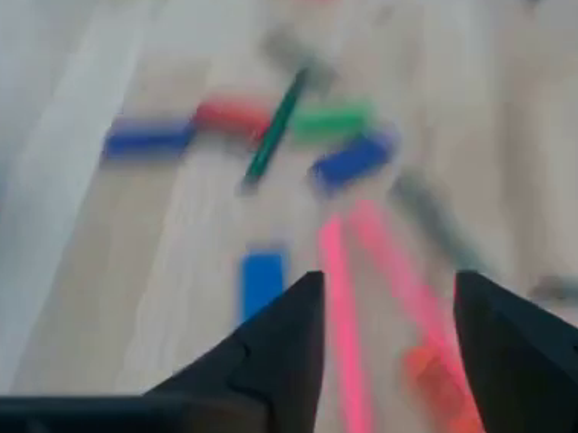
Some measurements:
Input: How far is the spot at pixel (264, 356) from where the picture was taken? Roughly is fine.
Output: 7 cm
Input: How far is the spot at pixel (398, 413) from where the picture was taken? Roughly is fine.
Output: 22 cm
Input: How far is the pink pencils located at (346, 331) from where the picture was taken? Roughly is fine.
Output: 24 cm
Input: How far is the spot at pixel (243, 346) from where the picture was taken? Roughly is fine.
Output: 7 cm
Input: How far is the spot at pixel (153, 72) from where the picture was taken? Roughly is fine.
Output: 34 cm
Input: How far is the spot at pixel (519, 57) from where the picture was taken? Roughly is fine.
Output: 33 cm
